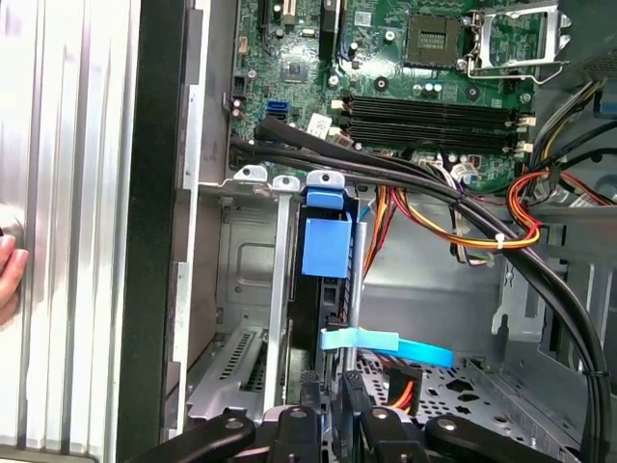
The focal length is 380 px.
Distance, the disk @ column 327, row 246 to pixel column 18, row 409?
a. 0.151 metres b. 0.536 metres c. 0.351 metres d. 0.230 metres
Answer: c.
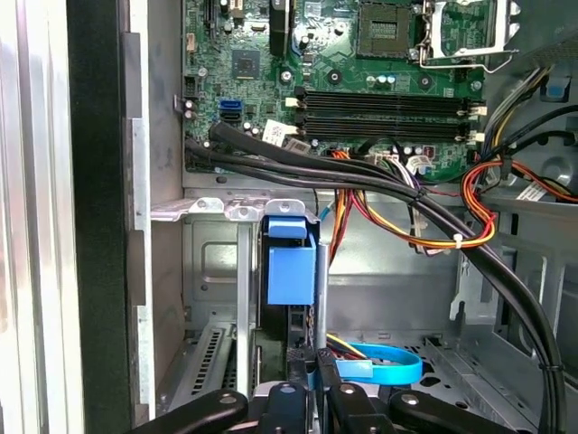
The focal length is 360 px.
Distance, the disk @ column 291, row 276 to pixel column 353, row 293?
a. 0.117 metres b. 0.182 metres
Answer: b.
